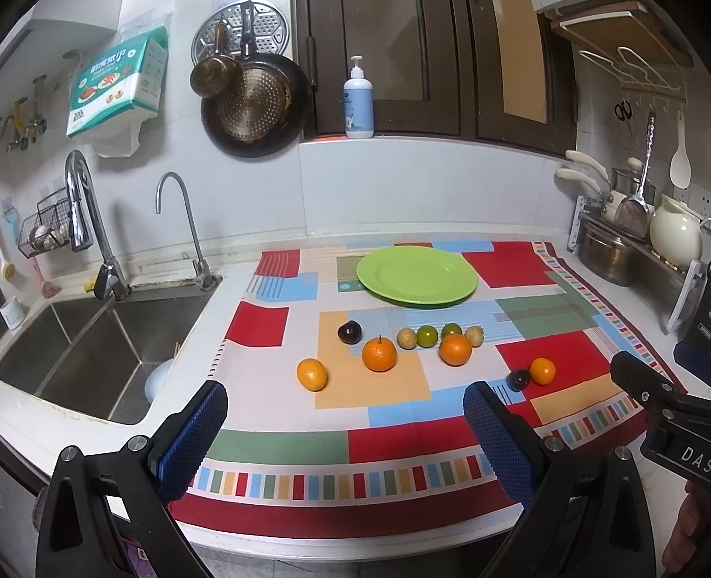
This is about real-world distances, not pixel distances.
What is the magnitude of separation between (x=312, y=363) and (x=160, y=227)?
0.56 meters

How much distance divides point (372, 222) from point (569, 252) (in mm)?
570

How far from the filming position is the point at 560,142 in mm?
577

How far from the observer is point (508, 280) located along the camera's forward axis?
20.03 inches

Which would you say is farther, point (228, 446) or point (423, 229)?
point (423, 229)

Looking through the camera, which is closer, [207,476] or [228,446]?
[207,476]

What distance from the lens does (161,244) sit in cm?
59.5

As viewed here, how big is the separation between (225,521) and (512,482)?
0.773ft

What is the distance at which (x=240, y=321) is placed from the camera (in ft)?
1.31

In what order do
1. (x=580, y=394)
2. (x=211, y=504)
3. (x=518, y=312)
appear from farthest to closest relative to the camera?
(x=518, y=312) → (x=580, y=394) → (x=211, y=504)

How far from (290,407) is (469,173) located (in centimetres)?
57.9

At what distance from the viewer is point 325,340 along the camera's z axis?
380 millimetres

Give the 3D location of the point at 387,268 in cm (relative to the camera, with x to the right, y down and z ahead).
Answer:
(6.1, -3.9, 54.5)

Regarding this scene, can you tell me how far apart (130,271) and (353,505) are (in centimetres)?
76.8

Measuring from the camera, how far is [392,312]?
43.3cm

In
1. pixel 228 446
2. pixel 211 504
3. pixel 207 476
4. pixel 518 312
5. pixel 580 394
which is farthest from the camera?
pixel 518 312

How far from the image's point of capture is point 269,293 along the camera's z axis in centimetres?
48.6

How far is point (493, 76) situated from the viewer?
496 millimetres

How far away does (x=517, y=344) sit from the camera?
35.2 cm

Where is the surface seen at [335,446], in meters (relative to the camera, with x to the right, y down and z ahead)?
(-0.018, 0.149, 0.243)

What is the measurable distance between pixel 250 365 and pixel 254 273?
24.5 cm

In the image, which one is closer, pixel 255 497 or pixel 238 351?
pixel 255 497

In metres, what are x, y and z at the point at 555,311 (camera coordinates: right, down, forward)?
(0.351, 0.035, 0.413)
